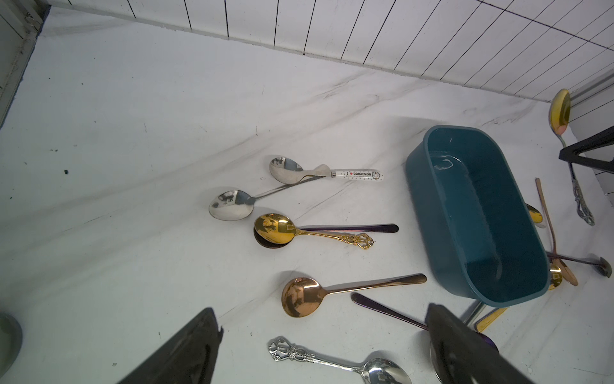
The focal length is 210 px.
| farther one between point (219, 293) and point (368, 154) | Point (368, 154). |
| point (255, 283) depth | 24.7 centimetres. |
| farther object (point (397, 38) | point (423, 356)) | Point (397, 38). |
